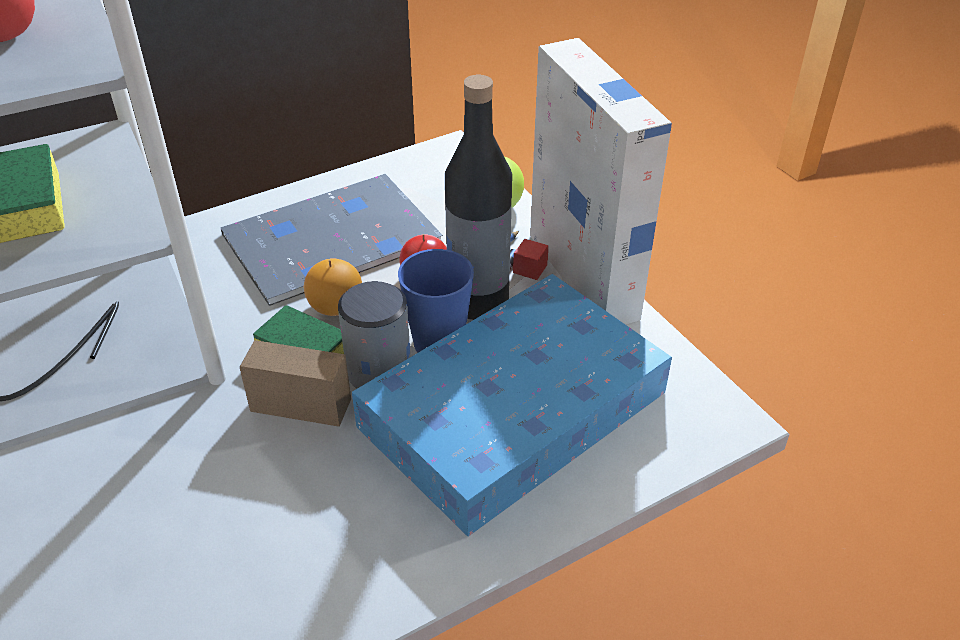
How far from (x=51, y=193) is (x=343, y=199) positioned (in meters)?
0.443

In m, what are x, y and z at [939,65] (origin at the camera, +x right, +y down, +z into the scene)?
(1.514, -0.839, 3.149)

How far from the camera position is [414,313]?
106.3cm

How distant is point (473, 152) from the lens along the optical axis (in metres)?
1.023

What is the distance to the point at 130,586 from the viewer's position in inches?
35.27

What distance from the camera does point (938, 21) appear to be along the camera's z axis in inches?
133.25

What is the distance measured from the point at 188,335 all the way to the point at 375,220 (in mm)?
301

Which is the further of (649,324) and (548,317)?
(649,324)

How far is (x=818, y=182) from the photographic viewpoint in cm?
265.6

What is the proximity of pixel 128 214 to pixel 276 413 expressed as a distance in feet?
0.857

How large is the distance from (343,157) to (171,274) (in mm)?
498

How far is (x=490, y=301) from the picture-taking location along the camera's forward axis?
45.18 inches

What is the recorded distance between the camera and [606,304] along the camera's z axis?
3.675 feet

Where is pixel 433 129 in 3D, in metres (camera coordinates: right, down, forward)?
(-0.139, -0.570, 2.857)

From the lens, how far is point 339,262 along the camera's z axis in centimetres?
114.6

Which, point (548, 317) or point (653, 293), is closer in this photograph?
point (548, 317)

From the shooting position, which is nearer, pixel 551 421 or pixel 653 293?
pixel 551 421

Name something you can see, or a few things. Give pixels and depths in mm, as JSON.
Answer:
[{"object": "box", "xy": [509, 399], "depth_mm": 991}]
